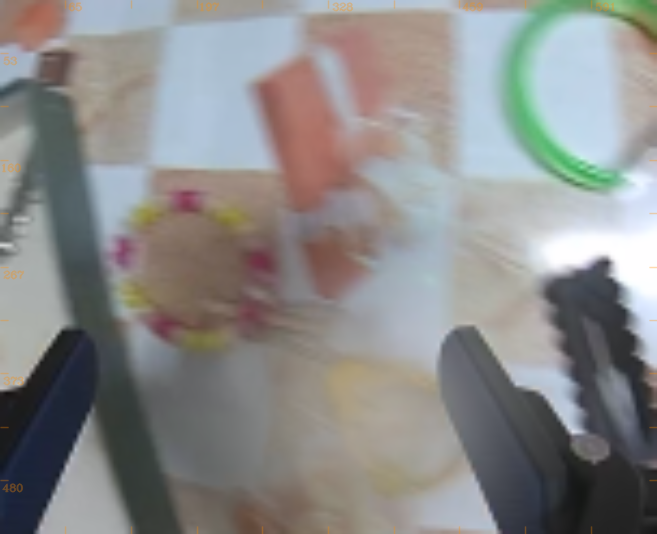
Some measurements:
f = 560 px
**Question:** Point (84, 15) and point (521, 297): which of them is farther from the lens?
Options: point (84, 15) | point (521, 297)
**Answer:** point (84, 15)

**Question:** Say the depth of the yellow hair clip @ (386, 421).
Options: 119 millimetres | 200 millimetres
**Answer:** 200 millimetres

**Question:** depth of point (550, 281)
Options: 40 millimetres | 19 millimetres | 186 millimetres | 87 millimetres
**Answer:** 186 millimetres

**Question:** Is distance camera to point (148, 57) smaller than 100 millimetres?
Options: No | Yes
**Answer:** No

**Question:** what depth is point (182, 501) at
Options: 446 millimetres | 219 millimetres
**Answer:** 219 millimetres

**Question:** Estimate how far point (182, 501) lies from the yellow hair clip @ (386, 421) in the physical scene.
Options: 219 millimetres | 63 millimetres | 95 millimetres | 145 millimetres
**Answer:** 95 millimetres

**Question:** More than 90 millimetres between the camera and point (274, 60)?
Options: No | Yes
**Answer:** Yes

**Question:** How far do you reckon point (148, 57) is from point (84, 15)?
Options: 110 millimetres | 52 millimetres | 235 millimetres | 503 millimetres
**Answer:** 52 millimetres

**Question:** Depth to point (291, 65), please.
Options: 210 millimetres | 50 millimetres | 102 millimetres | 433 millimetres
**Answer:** 210 millimetres

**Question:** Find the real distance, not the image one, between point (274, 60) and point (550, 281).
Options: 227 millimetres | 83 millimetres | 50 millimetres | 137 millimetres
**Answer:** 137 millimetres

